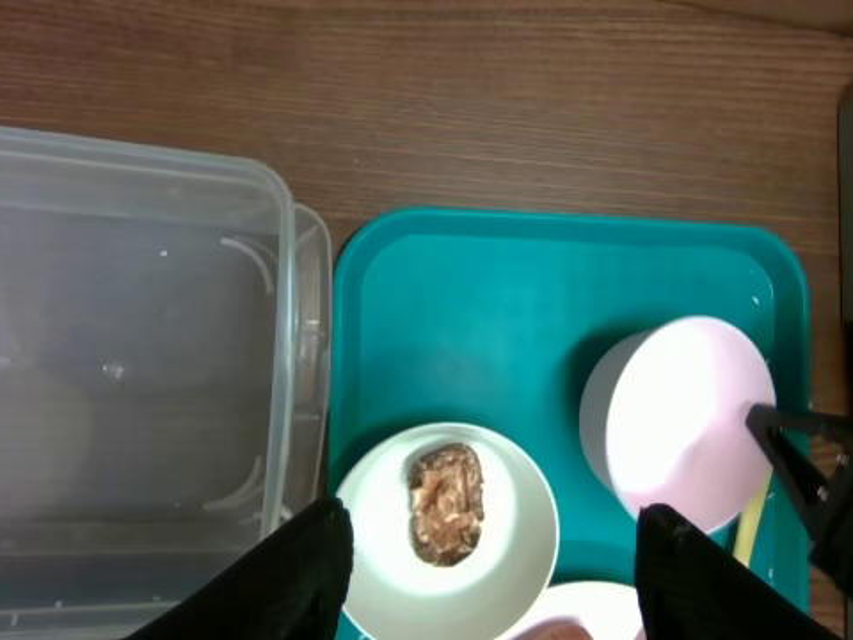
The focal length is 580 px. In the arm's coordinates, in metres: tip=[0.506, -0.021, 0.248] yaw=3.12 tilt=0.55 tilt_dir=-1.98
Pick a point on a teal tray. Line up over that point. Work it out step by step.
Teal tray: at (491, 296)
Where the gripper would land: (397, 398)
Offset right in the picture ≈ 0.055 m
Offset up in the picture ≈ 0.061 m
Picture right, in the arm's axes = (cos(yaw), sin(yaw)) = (cos(3.12), sin(3.12)) = (-1.000, 0.022)
Picture up, in the arm's axes = (-sin(yaw), cos(yaw)) = (-0.022, -1.000)
Move = offset right · picture right + offset up · picture up = 0.055 · (-1.000, 0.022) + 0.061 · (-0.022, -1.000) = (-0.056, -0.060) m
Target = tip + move = (0.506, -0.021) + (-0.056, -0.060) = (0.450, -0.081) m
Distance to move = √((-0.056)² + (-0.060)²) = 0.082 m
Lined up before the move (within 0.02 m)? 0.082 ≥ 0.02, so no
